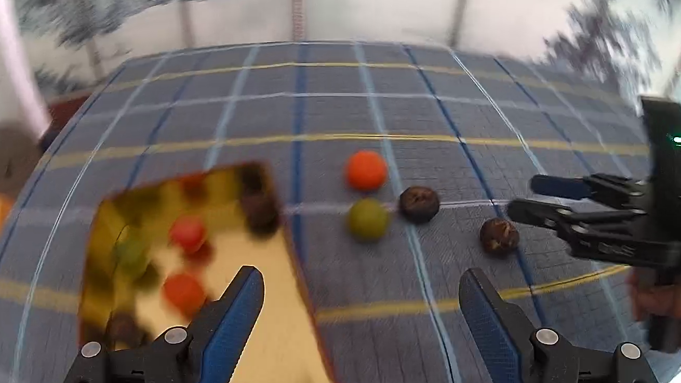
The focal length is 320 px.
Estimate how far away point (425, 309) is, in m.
0.24
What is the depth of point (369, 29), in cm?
90.4
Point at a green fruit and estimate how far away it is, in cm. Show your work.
Pixel: (368, 219)
Endpoints: (352, 205), (384, 236)
Apparent size = √((384 - 352)² + (236 - 205)²) = 45 px
Physical size ≈ 3.8 cm
Depth = focal length × physical size / apparent size = 320 × 3.8 / 45 = 27.0 cm
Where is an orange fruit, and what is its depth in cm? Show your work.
Pixel: (366, 170)
Endpoints: (344, 171), (387, 171)
Apparent size = 387 - 344 = 43 px
Physical size ≈ 4.3 cm
Depth = focal length × physical size / apparent size = 320 × 4.3 / 43 = 32.0 cm
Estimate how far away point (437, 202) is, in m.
0.30
